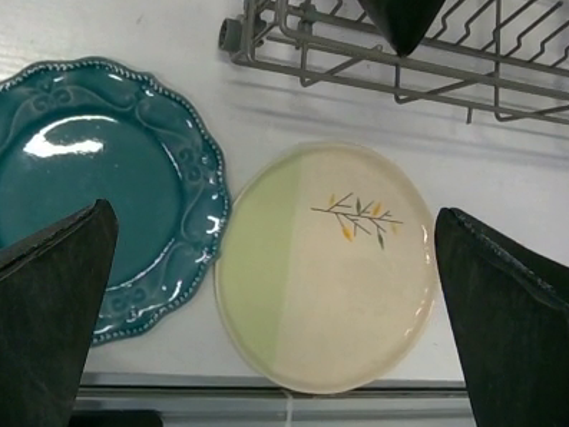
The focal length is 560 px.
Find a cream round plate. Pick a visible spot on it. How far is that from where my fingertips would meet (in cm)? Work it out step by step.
Where the fingertips would meet: at (273, 216), depth ≈ 14.9 cm
Cream round plate: at (324, 271), depth ≈ 48.1 cm
Ahead = object depth - fingertip depth = 48.1 - 14.9 = 33.2 cm
Right of the fingertips ≈ 3.0 cm
Down from the fingertips ≈ 8.6 cm
Total distance = √(ahead² + right² + down²) = √(33.2² + 3.0² + 8.6²) = 34.4 cm
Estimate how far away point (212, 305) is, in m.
0.447
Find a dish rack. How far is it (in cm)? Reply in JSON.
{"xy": [519, 46], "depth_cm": 56.8}
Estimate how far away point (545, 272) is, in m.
0.096
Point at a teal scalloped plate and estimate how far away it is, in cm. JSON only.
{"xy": [66, 135], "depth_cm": 41.1}
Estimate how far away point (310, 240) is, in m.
0.478
